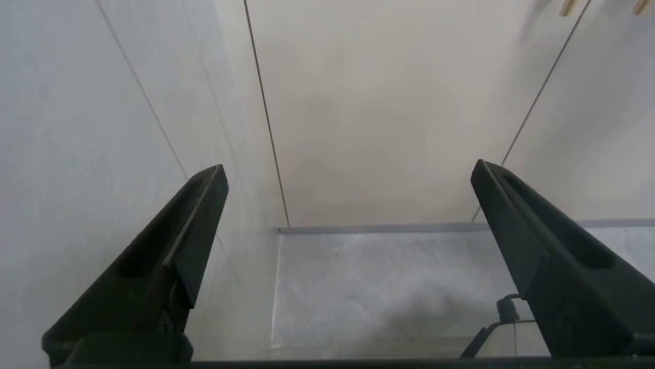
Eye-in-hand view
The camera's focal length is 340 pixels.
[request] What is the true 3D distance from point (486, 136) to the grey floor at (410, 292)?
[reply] 37.5 cm.
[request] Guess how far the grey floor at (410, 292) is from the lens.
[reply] 72.6 cm.
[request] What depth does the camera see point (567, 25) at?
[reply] 38.9 cm.
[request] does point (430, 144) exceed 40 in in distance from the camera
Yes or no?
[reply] No.
